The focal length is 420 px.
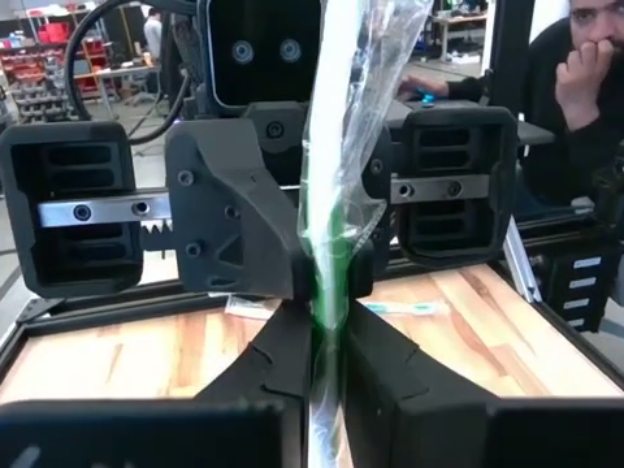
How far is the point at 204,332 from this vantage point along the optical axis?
61.5 cm

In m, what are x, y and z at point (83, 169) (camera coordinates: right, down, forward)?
(-0.085, -0.024, 0.150)

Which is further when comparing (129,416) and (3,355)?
(3,355)

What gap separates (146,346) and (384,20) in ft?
1.956

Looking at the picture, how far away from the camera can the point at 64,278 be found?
0.155 m

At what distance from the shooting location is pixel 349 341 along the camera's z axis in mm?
83

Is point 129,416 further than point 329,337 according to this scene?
No

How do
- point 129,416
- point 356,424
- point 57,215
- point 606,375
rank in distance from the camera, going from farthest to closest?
point 606,375
point 57,215
point 356,424
point 129,416

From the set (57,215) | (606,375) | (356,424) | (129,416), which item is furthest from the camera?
(606,375)

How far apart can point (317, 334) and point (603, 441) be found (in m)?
0.062

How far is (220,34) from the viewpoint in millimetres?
176

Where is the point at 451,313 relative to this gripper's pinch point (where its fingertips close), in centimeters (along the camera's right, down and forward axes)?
(19.6, 9.4, 50.7)

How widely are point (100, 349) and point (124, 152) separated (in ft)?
1.754

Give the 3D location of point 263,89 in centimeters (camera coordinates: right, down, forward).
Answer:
(-2.2, -6.5, 18.8)

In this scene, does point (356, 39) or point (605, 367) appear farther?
point (605, 367)

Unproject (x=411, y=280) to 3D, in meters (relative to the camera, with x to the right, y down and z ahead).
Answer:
(0.160, 0.075, 0.699)

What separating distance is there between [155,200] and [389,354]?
0.112m

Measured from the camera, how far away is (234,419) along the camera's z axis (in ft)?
0.114

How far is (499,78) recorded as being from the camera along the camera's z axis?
0.546m

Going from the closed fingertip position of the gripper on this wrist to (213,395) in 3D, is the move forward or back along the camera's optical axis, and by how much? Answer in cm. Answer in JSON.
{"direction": "back", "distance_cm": 5.3}

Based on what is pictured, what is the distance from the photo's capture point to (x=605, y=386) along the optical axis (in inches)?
19.16

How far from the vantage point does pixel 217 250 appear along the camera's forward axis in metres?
0.156

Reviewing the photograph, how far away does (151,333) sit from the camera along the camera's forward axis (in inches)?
24.30

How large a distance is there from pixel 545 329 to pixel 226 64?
0.562 meters

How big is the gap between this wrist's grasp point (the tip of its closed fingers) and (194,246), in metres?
0.067

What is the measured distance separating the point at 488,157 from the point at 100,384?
1.791ft

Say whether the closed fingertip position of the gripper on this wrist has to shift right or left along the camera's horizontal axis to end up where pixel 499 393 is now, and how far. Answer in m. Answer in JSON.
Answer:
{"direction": "right", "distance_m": 0.208}
